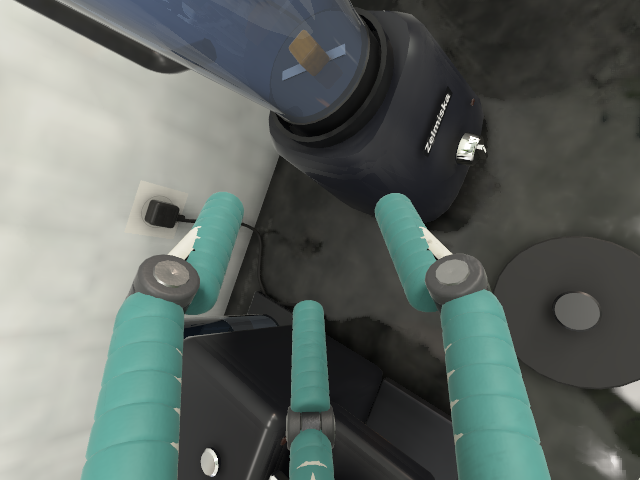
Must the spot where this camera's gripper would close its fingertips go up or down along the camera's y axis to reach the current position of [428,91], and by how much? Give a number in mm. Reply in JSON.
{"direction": "up", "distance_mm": 153}

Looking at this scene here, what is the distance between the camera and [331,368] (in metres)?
0.432

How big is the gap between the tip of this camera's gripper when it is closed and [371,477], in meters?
0.263

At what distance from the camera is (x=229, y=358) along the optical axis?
36.7 cm

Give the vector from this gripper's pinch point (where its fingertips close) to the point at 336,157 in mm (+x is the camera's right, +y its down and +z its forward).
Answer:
(20, -89, 208)

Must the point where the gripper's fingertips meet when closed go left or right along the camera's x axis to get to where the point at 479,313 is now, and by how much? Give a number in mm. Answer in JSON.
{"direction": "right", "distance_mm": 38}

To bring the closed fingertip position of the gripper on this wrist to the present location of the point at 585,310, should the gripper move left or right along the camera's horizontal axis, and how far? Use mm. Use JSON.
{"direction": "right", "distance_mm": 265}

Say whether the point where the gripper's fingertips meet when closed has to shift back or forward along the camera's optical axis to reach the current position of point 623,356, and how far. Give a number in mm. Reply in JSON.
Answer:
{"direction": "forward", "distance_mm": 217}

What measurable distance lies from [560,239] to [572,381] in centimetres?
15.2

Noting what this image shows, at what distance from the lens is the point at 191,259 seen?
0.293 ft

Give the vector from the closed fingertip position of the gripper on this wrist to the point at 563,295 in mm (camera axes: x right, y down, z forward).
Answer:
(251, 48, 221)

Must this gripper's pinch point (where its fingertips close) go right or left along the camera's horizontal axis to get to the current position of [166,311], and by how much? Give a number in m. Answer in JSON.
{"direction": "left", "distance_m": 0.029}

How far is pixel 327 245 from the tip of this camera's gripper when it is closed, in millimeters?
456

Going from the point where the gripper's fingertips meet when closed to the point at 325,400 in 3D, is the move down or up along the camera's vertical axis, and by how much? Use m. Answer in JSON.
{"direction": "down", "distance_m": 0.047}

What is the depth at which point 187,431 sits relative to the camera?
13.83 inches

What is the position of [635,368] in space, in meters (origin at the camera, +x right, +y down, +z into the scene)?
(0.311, 0.127, 0.341)

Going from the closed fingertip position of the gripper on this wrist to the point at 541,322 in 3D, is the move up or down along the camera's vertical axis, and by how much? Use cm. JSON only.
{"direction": "down", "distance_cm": 8.4}

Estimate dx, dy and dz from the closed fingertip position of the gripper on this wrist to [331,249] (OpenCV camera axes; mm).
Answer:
(23, 7, 451)

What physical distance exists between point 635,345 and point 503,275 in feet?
0.435

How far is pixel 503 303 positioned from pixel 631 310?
0.114m
